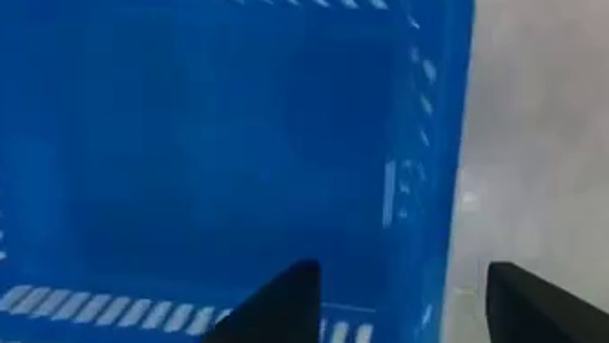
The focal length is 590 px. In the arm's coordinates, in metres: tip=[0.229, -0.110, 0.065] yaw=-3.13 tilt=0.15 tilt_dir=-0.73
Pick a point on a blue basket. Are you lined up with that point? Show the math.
Blue basket: pixel (93, 124)
Going straight down, the gripper lands at: (407, 267)
Error right in the picture ~ -0.096 m
Error up in the picture ~ 0.019 m
Picture right, in the arm's axes = (cos(yaw), sin(yaw)) = (cos(-3.13), sin(-3.13)) = (-1.000, -0.012)
Picture up, in the arm's axes = (-sin(yaw), cos(yaw)) = (0.012, -1.000)
Move = error right * picture right + error up * picture up = -0.096 * (-1.000, -0.012) + 0.019 * (0.012, -1.000) = (0.096, -0.018) m
Goal = tip + move = (0.229, -0.110) + (0.096, -0.018) = (0.325, -0.128) m
Distance to move = sqrt(0.096**2 + (-0.018)**2) = 0.098 m
Lined up (within 0.02 m)? 0.098 >= 0.02, so no
